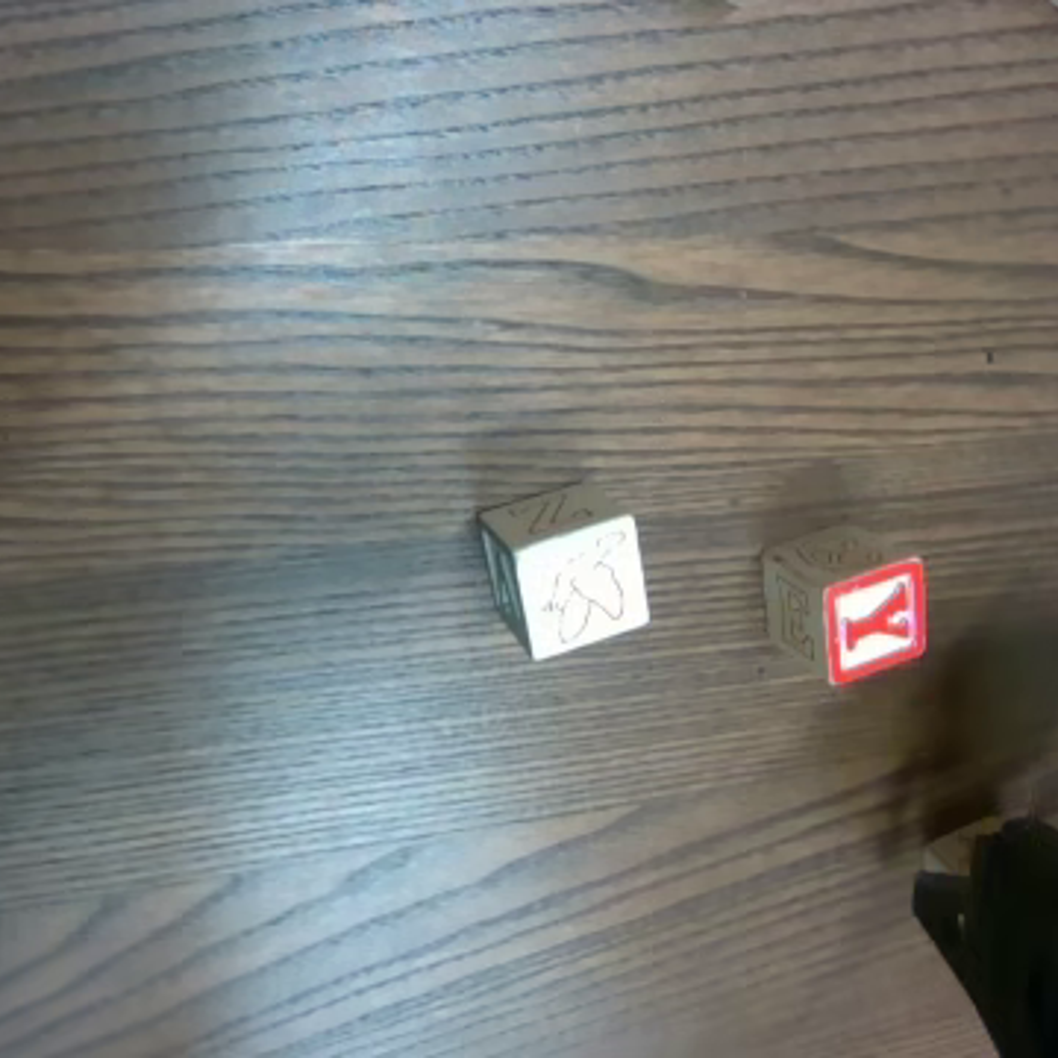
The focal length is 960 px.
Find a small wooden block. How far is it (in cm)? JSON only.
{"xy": [847, 586], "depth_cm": 24.4}
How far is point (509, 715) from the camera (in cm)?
26.5
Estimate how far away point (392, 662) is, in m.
0.251
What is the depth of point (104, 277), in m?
0.205
